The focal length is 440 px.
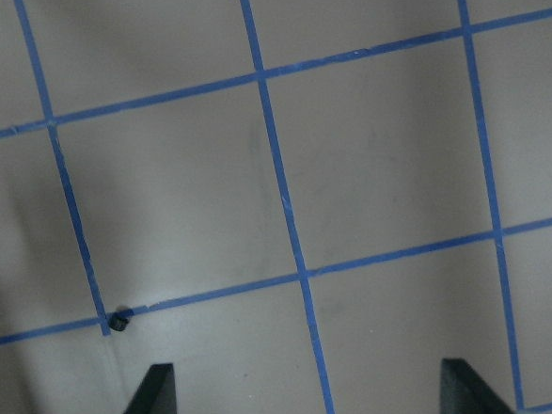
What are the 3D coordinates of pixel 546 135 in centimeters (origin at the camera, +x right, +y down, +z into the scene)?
(31.6, -8.3, 51.2)

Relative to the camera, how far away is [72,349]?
0.53 metres

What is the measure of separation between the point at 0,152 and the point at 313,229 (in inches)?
14.54

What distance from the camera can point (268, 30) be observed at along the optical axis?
48.8 centimetres

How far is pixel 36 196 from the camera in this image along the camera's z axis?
50.2 cm

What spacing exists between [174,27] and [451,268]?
1.396 ft

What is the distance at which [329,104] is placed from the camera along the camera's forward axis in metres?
0.50

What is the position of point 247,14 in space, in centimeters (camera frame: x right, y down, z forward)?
(-3.1, -21.2, 48.5)

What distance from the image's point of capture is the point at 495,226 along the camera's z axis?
52.4 cm

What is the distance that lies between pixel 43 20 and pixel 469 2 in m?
0.47

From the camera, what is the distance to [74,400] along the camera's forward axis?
0.53 meters

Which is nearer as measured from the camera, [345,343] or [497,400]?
[497,400]

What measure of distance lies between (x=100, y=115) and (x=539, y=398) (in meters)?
0.64

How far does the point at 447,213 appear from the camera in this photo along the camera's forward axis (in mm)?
520

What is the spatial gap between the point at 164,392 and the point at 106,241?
416 mm

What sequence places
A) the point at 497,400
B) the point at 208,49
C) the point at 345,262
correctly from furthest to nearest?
the point at 345,262
the point at 208,49
the point at 497,400

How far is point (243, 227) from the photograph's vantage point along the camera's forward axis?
0.51 metres

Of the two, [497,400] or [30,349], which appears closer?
[497,400]

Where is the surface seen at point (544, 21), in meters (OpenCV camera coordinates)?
(0.304, -0.210, 0.496)

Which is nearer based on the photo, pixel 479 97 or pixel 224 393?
pixel 479 97

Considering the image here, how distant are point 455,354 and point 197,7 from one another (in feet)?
1.67

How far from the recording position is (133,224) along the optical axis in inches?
20.07

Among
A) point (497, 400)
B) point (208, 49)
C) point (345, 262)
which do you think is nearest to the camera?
point (497, 400)
